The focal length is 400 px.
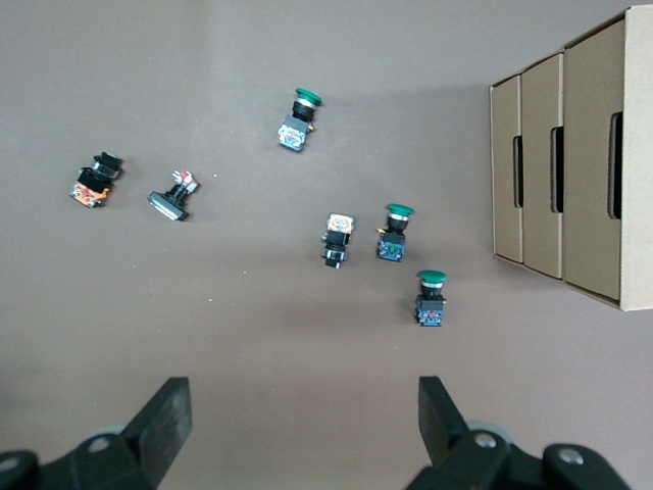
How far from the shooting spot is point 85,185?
53.3 cm

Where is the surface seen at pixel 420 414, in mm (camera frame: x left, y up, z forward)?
(-35, -63, 148)

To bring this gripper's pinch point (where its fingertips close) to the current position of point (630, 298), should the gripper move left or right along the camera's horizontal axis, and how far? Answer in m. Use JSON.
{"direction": "right", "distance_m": 0.271}

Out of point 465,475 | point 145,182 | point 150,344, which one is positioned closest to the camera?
point 465,475

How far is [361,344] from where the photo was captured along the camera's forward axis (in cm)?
60.6

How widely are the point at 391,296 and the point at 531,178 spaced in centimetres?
25.0

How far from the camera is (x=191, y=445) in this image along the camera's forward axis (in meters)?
0.626

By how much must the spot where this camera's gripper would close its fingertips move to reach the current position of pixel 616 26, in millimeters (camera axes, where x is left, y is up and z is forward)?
(-245, 239, 155)

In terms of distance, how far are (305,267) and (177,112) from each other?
28.3cm

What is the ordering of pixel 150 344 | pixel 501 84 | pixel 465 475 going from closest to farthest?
pixel 465 475 → pixel 501 84 → pixel 150 344

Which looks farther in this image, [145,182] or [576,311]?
[576,311]

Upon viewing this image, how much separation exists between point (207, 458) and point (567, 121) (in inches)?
26.79

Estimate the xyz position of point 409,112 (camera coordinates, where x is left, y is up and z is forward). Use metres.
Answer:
(-0.113, 0.188, 0.555)

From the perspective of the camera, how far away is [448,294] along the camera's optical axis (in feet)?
1.960

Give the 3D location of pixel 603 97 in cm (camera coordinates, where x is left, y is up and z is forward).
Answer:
(-23.9, 13.0, 34.0)

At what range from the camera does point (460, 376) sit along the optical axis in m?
0.619

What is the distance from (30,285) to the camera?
1.900ft

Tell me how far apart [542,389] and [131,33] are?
31.69 inches

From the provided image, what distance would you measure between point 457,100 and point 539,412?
50.6cm

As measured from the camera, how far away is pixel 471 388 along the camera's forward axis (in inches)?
24.50

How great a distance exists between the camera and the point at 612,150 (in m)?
0.335

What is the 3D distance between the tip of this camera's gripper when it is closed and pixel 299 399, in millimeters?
490

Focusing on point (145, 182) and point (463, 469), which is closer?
point (463, 469)

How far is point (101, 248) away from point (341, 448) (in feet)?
1.580

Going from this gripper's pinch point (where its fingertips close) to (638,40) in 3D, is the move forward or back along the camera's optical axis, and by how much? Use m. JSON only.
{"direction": "forward", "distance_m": 0.146}

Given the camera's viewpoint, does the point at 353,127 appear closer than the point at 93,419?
Yes

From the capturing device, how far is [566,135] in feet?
1.291
